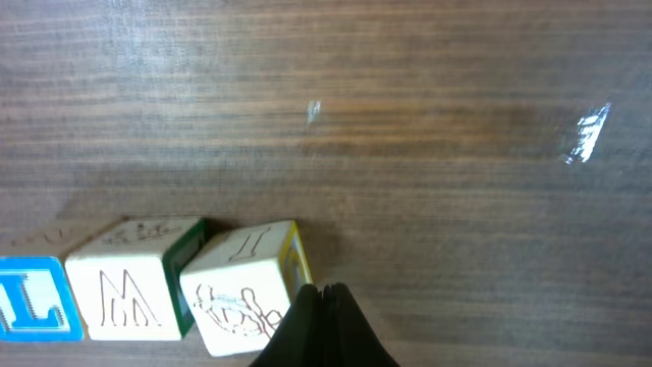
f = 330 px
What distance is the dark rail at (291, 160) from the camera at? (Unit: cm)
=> no dark rail in view
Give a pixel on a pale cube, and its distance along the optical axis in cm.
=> (242, 299), 9.5 centimetres
